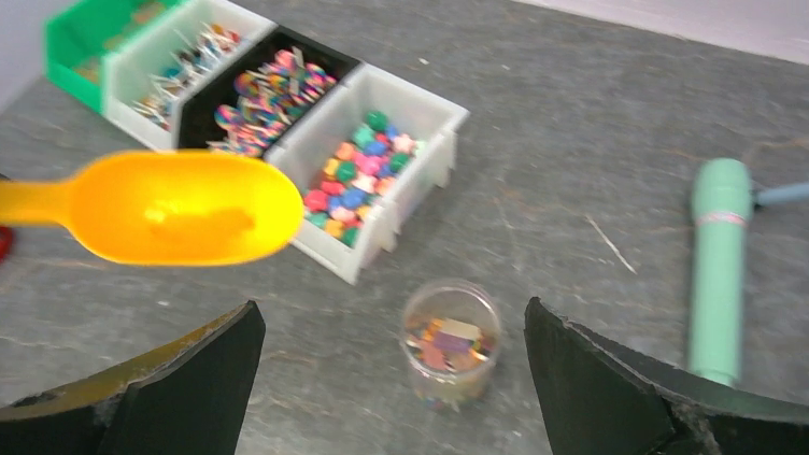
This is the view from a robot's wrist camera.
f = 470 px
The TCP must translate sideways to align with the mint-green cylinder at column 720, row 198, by 28 cm right.
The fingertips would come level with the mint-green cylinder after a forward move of 21 cm.
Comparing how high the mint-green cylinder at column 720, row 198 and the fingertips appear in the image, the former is higher.
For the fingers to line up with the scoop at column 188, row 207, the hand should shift 11 cm left.
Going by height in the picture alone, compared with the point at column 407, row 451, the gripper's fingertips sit higher.
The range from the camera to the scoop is 26 cm.
